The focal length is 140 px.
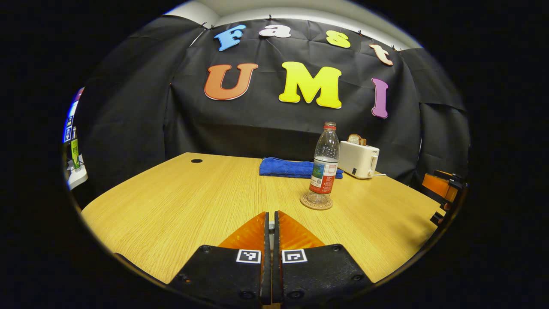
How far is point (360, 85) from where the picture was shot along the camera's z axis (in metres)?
0.546

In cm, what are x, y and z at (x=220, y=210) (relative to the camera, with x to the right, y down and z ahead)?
(-10.5, 12.1, 23.0)

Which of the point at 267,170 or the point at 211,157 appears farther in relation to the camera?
the point at 211,157

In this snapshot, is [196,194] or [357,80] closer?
[196,194]

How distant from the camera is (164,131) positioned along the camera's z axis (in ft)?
1.885

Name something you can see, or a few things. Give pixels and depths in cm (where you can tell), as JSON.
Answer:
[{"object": "wooden table", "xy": [180, 201], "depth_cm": 22.1}, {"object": "white toaster", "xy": [358, 159], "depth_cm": 47.1}, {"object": "folded blue towel", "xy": [291, 168], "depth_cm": 48.2}, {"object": "water bottle", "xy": [324, 163]}, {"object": "round coaster", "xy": [316, 202], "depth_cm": 29.2}]

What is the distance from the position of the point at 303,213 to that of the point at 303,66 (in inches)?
28.84

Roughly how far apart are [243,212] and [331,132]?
0.859ft

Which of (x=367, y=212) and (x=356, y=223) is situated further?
(x=367, y=212)

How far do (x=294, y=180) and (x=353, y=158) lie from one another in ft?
0.948

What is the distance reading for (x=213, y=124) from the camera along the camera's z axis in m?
0.599

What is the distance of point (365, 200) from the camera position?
12.00 inches

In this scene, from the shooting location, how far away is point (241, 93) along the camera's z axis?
585mm

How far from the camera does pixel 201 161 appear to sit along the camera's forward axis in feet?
1.648

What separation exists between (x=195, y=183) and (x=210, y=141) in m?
0.362

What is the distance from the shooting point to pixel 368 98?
1.818 feet

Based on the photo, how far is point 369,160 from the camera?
0.448m

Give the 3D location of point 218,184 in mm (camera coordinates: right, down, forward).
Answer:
(-149, 87, 338)
